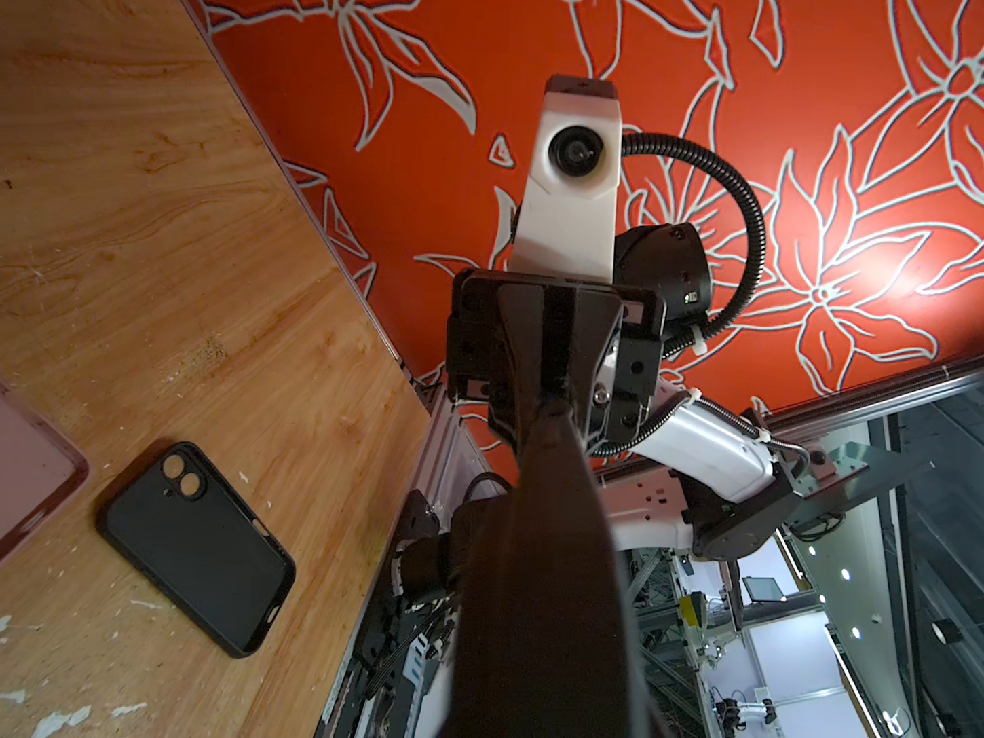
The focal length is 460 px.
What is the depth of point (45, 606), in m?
0.253
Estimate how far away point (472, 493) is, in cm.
76.1
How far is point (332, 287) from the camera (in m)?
0.592
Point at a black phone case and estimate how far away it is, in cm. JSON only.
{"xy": [197, 548], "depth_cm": 33.1}
